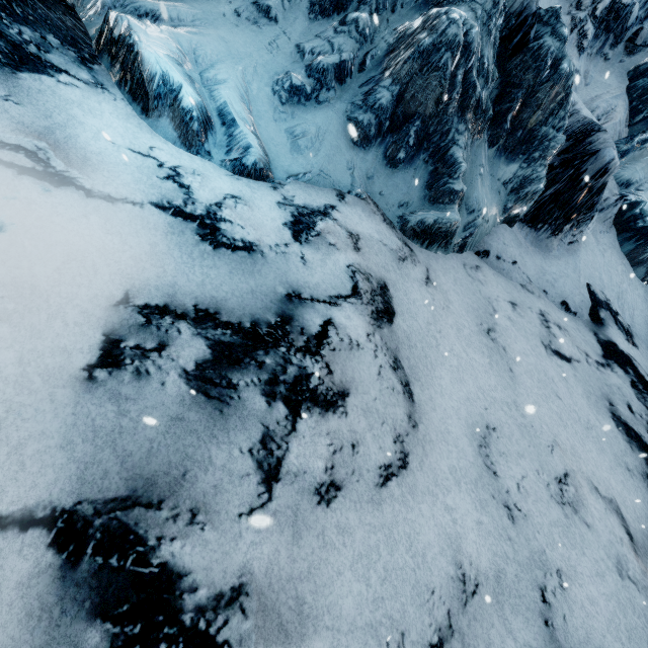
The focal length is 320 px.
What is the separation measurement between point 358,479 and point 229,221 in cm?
375

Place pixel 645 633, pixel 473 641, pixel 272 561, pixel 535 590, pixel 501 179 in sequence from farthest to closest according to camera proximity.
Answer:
pixel 501 179 > pixel 645 633 > pixel 535 590 > pixel 473 641 > pixel 272 561

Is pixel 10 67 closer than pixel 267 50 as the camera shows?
Yes

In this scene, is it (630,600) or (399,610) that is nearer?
(399,610)

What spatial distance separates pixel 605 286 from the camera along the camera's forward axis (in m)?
11.5

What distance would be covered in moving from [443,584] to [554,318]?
797 centimetres

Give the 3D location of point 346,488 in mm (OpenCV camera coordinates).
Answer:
(232, 1678, 3305)

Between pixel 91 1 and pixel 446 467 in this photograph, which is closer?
pixel 446 467

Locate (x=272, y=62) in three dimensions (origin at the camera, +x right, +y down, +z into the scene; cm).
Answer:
(-100, -513, 635)

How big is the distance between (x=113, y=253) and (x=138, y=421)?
2.06m

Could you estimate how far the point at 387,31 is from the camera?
7.08 m

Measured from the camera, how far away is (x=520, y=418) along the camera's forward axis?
5.70 m

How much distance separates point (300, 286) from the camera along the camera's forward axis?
4535 mm

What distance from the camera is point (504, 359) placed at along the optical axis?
6527 millimetres

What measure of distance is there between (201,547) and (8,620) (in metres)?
1.14

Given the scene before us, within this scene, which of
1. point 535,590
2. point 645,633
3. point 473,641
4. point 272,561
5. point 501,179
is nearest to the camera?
point 272,561

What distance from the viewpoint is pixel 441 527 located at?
3.76m

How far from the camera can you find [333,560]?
2.90 meters

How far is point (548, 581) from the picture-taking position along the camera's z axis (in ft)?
13.4

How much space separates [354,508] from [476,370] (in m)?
3.75

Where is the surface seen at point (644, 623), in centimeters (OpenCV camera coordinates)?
(436, 407, 441)

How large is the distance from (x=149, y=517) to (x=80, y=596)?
55 cm

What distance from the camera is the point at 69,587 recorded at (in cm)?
219
